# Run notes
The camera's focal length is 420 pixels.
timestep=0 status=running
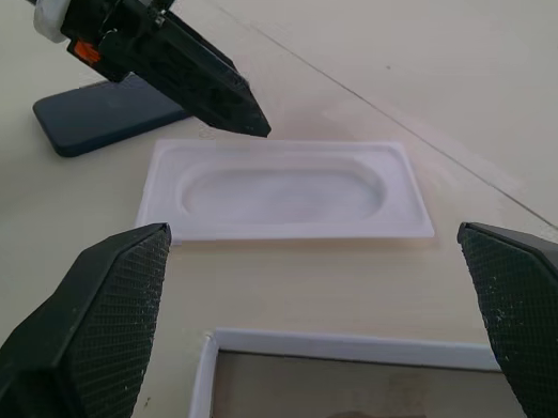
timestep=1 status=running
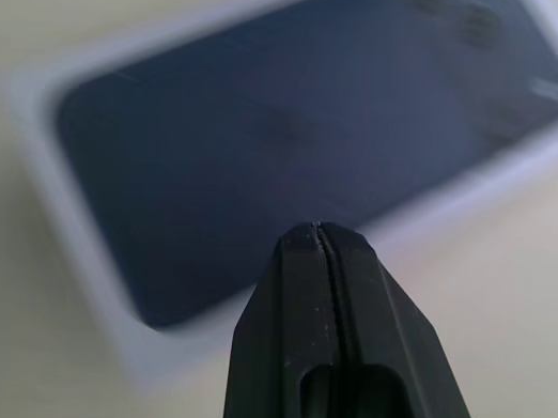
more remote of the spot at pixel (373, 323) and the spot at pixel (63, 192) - the spot at pixel (63, 192)
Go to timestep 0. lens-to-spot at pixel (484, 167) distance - 31.1 centimeters
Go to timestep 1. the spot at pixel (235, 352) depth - 6.6 centimeters
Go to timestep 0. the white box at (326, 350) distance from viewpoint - 19.1 centimeters
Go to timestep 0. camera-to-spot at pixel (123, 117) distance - 31.6 centimeters
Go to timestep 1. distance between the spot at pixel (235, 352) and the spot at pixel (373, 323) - 2.2 centimeters
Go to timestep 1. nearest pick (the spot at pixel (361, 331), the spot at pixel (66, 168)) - the spot at pixel (361, 331)
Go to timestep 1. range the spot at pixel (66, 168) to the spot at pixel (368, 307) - 8.0 centimeters
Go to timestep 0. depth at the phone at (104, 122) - 31.2 centimeters
